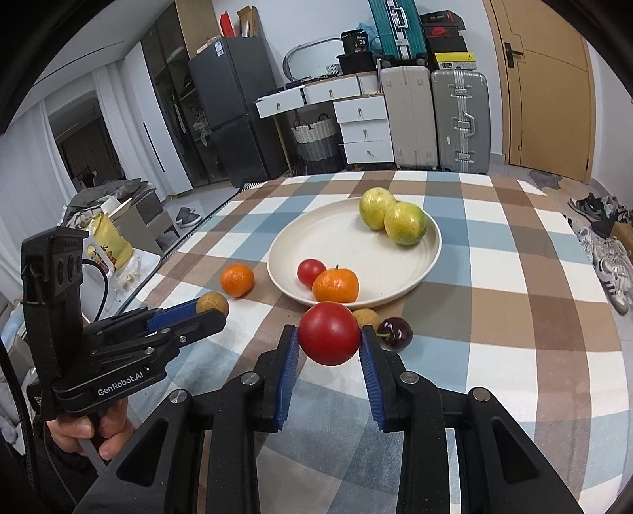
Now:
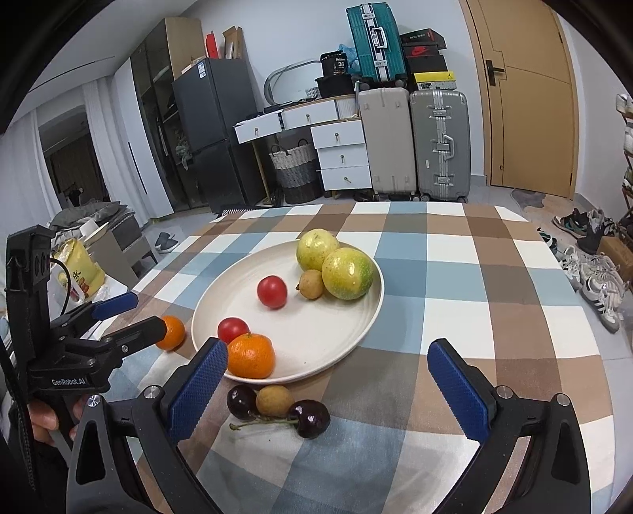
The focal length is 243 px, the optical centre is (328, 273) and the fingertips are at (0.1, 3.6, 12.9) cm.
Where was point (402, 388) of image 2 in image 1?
[462, 311]
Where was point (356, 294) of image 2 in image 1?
[415, 239]
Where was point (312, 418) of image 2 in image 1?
[401, 332]
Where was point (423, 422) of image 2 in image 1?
[482, 336]
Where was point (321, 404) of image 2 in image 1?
[405, 321]
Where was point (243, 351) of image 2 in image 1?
[335, 280]
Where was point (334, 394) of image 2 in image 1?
[409, 317]
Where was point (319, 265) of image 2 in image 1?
[381, 216]
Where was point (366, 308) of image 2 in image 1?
[425, 251]
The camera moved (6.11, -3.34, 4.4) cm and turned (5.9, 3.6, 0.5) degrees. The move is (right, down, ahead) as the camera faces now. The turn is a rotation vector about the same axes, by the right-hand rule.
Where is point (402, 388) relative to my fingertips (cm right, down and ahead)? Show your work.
Same point in image 1: (462, 311)
Lens distortion: too large to triangulate
Depth by eye ≈ 17.2 cm
Right of the camera ≈ 5.9 cm
Down from the camera ≈ 9.2 cm
From the fingertips = (right, down, depth) - fingertips = (5.9, 9.2, 17.2) - (0.1, 3.6, 12.9) = (5.8, 5.6, 4.3) cm
Between the fingers? no
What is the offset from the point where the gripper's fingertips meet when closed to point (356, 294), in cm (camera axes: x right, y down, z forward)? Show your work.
Same point in image 1: (415, 239)
Lens distortion: too large to triangulate
Depth by eye ≈ 23.9 cm
Right of the camera = (x - centre x) * depth / focal length = (356 - 328) * 23.9 / 243 = 2.8 cm
Down from the camera = (y - centre y) * depth / focal length = (294 - 273) * 23.9 / 243 = 2.1 cm
From the fingertips = (right, down, depth) - fingertips = (2.8, 2.1, 23.9) - (0.1, 3.6, 12.9) = (2.7, -1.5, 11.0) cm
Between the fingers? no
